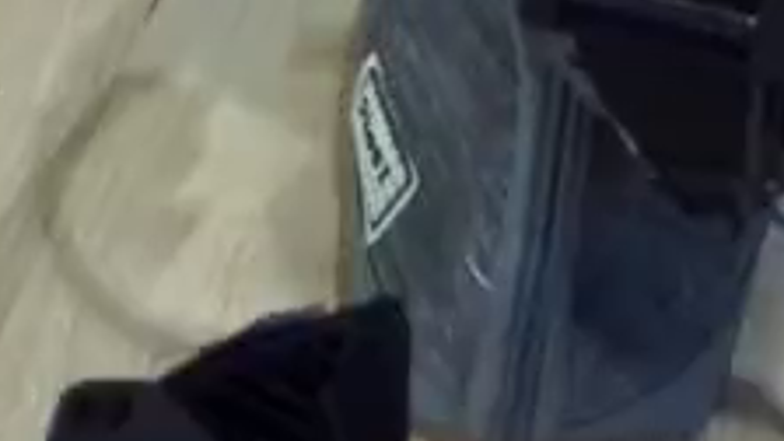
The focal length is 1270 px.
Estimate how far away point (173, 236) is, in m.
0.31
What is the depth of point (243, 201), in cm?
31.4
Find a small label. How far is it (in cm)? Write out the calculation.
Location: (379, 162)
Edge pixels: (373, 54), (392, 217)
Size in the image = sqrt((392 - 373)**2 + (217 - 54)**2) = 164 px
True size ~ 3.4 cm
Distance from the camera = focal length * true size / size in the image = 1270 * 3.4 / 164 = 26.3 cm
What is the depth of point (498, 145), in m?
0.22
